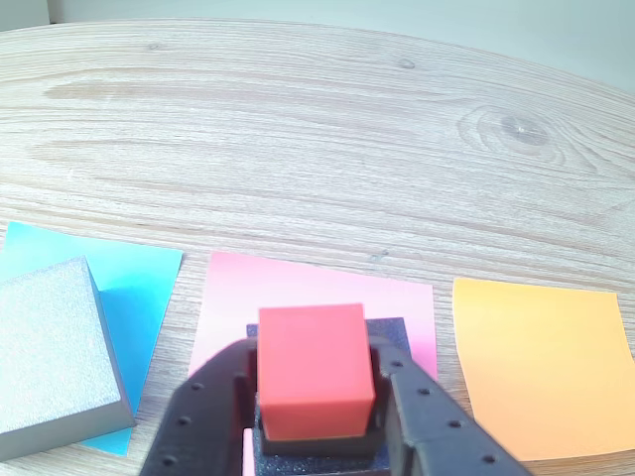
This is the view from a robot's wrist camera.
distance from camera to pixel column 440, row 443 ... 80 millimetres
